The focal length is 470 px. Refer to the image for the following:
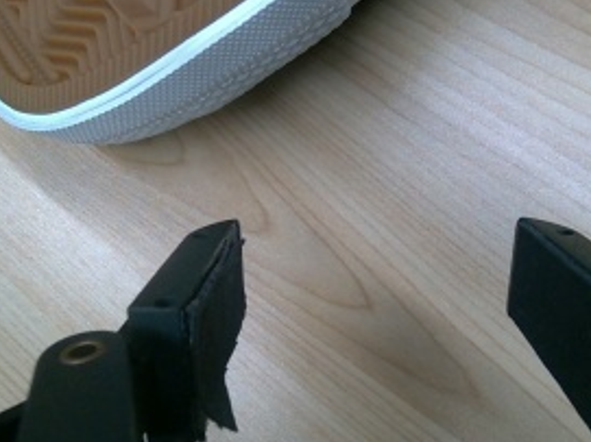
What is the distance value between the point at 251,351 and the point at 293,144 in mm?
66

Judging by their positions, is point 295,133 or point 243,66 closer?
point 243,66

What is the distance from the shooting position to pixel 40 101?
127 mm

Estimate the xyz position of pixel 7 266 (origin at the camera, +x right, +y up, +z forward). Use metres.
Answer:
(-0.091, -0.014, 0.157)

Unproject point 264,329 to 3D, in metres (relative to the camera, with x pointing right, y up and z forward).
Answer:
(-0.009, -0.033, 0.144)

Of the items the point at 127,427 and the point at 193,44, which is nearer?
the point at 127,427

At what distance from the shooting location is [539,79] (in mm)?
147

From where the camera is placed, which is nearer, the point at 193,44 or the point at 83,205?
the point at 193,44

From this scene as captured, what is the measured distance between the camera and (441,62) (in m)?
0.152

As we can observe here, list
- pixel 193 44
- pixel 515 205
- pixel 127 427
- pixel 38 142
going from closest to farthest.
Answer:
pixel 127 427 < pixel 193 44 < pixel 515 205 < pixel 38 142

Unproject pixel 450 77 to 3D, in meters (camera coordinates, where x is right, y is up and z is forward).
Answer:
(0.051, 0.047, 0.151)

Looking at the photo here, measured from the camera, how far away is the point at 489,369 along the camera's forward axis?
0.133 metres

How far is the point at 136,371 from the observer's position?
70mm

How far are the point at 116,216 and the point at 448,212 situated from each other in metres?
0.105

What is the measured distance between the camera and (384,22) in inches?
6.19

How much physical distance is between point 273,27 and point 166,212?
73 mm

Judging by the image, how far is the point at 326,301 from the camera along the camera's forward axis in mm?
143

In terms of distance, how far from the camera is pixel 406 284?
14.1 centimetres

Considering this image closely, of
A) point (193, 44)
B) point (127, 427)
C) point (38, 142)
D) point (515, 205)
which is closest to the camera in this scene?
point (127, 427)

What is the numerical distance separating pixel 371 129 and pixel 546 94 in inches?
2.26

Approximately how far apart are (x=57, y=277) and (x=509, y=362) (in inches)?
5.51

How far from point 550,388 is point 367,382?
0.173 feet

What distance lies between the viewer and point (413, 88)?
0.498 ft
